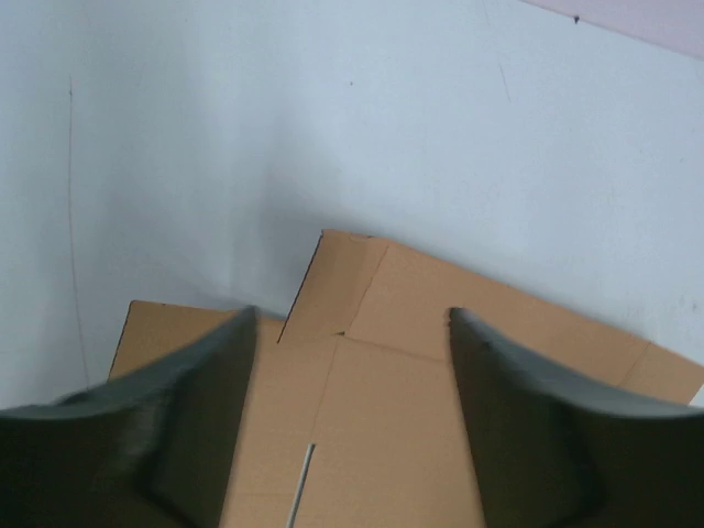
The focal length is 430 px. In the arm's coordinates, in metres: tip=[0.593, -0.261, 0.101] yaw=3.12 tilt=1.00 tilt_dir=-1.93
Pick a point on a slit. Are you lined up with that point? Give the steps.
Slit: at (299, 484)
Going straight down, the gripper lands at: (276, 305)
Offset right in the picture ≈ 0.014 m
Offset up in the picture ≈ -0.098 m
Picture right, in the arm's axes = (cos(yaw), sin(yaw)) = (cos(3.12), sin(3.12)) = (-1.000, 0.022)
Picture up, in the arm's axes = (-sin(yaw), cos(yaw)) = (-0.022, -1.000)
Move = offset right × picture right + offset up × picture up = 0.014 × (-1.000, 0.022) + (-0.098) × (-0.022, -1.000) = (-0.012, 0.098) m
Target = tip + move = (0.593, -0.261) + (-0.012, 0.098) = (0.581, -0.163) m
Distance to move = √((-0.012)² + 0.098²) = 0.099 m
Lined up (within 0.02 m)? 0.099 ≥ 0.02, so no
